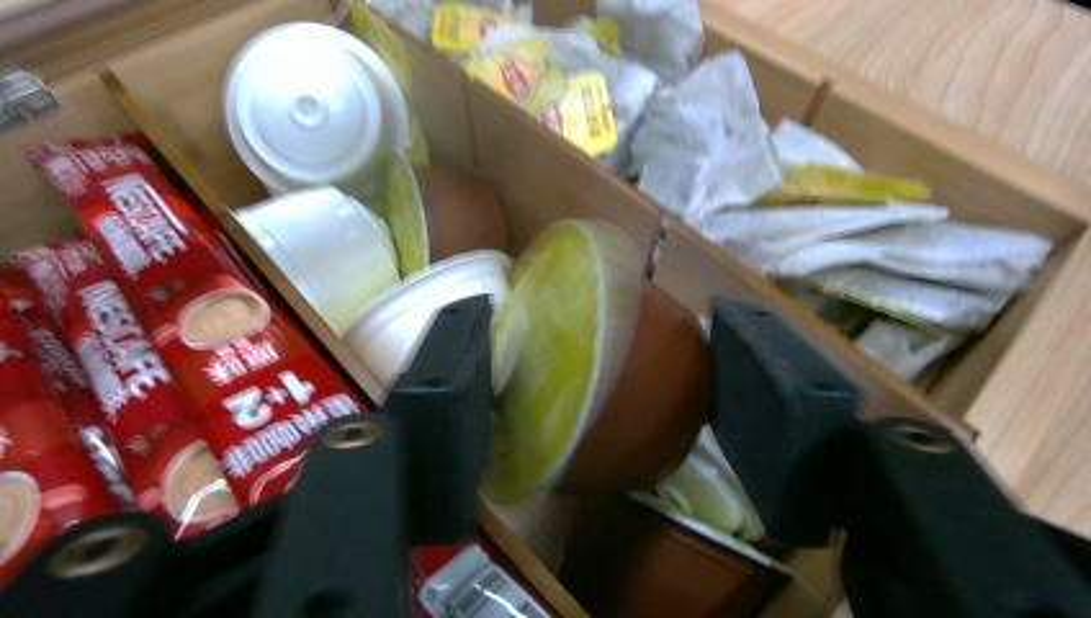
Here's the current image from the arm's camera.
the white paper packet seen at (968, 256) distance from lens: 12.0cm
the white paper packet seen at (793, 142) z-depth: 14.3cm
